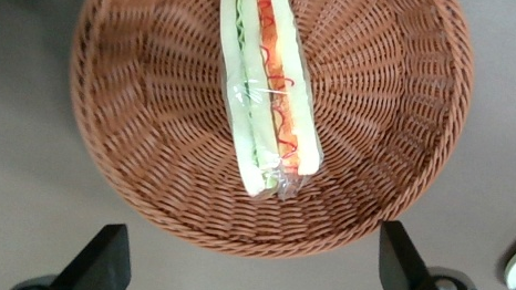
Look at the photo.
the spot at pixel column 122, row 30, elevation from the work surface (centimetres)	3.1
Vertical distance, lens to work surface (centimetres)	34.6
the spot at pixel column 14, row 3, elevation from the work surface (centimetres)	0.0
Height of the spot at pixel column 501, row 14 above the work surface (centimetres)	0.0
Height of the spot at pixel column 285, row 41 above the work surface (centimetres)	6.9
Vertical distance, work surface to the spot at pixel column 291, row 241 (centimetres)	5.0
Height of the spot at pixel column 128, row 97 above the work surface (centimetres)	2.2
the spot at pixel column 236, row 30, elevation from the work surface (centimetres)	5.4
